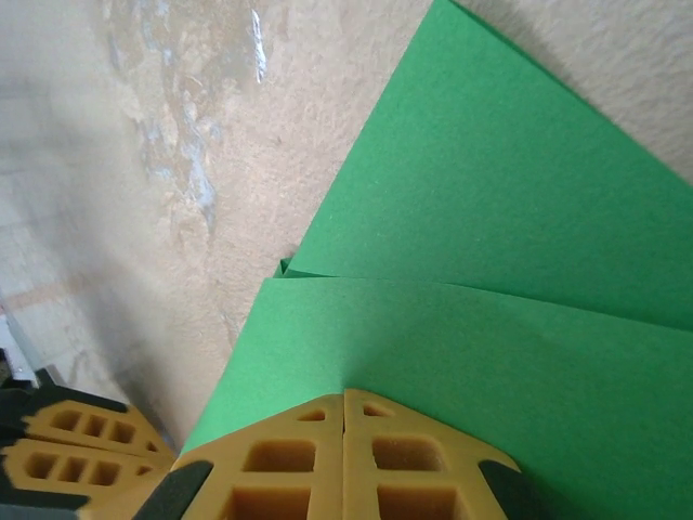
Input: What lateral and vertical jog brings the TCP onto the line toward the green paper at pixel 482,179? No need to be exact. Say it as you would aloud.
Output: Right two centimetres; up six centimetres
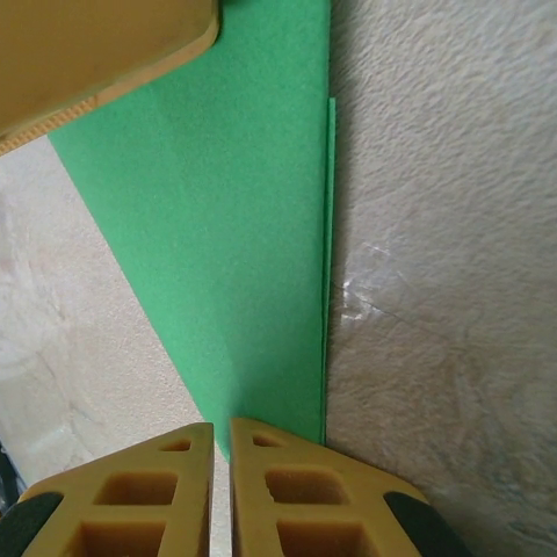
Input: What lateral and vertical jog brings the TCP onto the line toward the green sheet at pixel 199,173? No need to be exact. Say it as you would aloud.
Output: Left zero centimetres; up five centimetres
